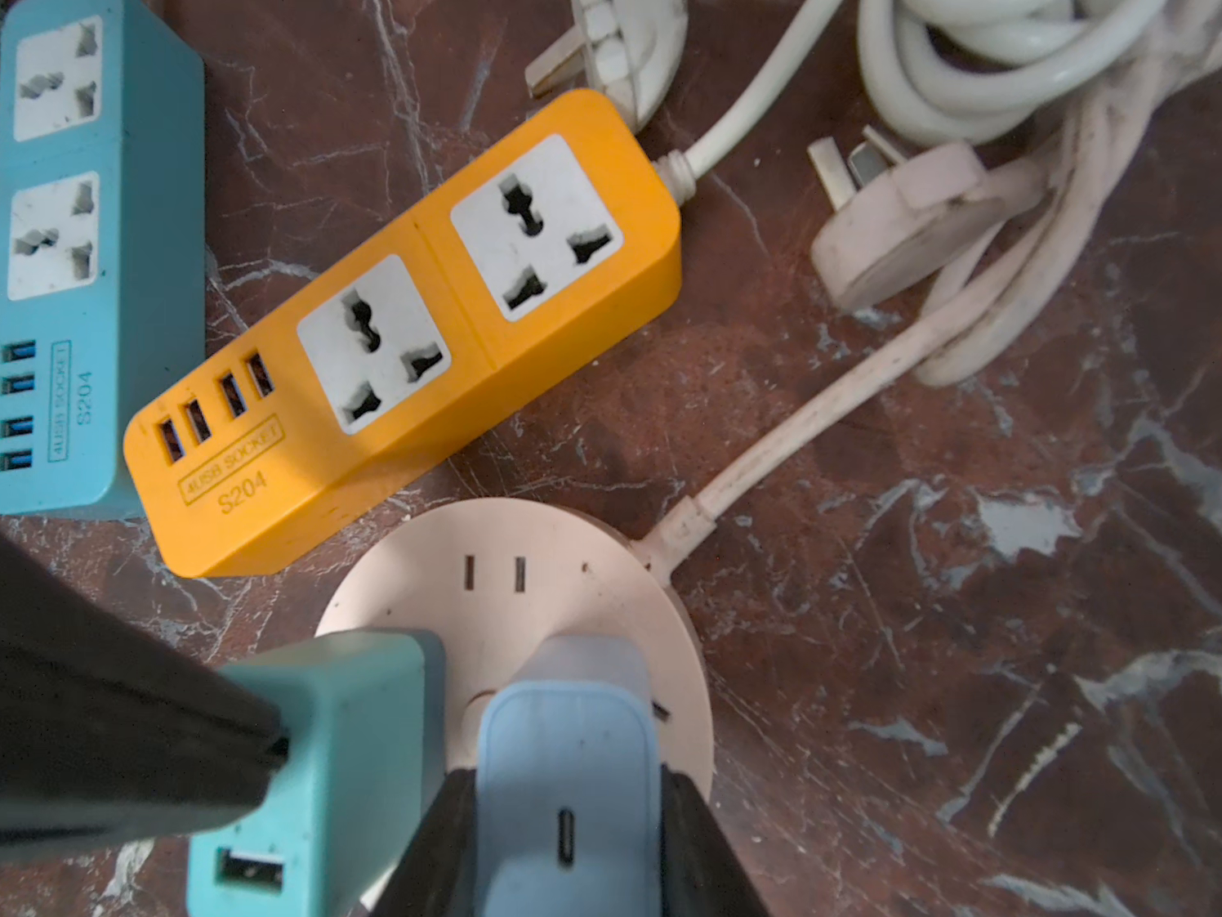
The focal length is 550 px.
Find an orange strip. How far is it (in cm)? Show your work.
Pixel: (410, 341)
Edge pixels: (157, 539), (655, 171)
Apparent size = sqrt((655 - 157)^2 + (539 - 171)^2) = 619 px
Real size ≈ 15.7 cm
Distance from the camera = focal length * real size / apparent size = 550 * 15.7 / 619 = 13.9 cm
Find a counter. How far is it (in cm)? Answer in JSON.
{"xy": [987, 622], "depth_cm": 13.6}
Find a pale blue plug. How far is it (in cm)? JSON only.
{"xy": [562, 732], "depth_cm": 8.3}
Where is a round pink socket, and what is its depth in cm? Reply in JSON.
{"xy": [562, 571], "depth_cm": 12.9}
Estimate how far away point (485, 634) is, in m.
0.130
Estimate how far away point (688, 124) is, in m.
0.163
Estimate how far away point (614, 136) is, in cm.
13.4
